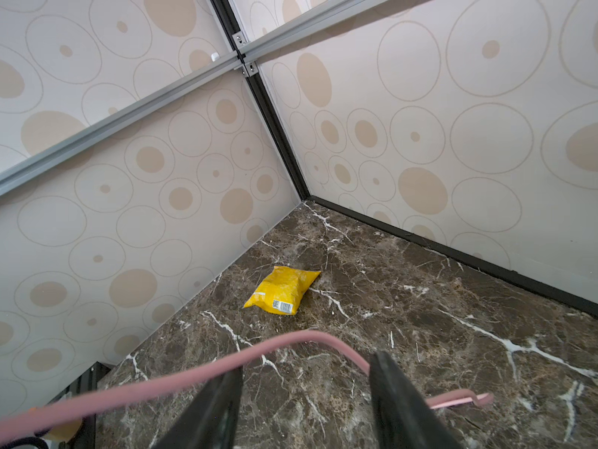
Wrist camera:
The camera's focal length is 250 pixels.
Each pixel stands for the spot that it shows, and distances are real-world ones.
Q: What is the Euclidean distance between point (484, 107) and point (274, 21)? Reply in plain English.
A: The straight-line distance between point (484, 107) and point (274, 21) is 43.5 centimetres.
Q: does point (518, 276) sit further than 90 centimetres away from the lens
Yes or no?
A: no
Q: I need to know which is nearer the camera, point (121, 184) or point (569, 161). Reply in plain English.
A: Of point (121, 184) and point (569, 161), the lower depth value goes to point (569, 161).
Q: Distance of point (274, 21) from the lens? Reply in plain English.
A: Point (274, 21) is at a depth of 51.9 centimetres.
Q: Between point (571, 356) and point (189, 170), how much farther out is the latter? Reply in plain English.
A: From the viewpoint, point (189, 170) is farther than point (571, 356) by approximately 36.3 centimetres.
Q: What's the distance from my viewpoint to point (484, 107)? Reply in plain English.
A: The distance from the camera to point (484, 107) is 32.6 centimetres.
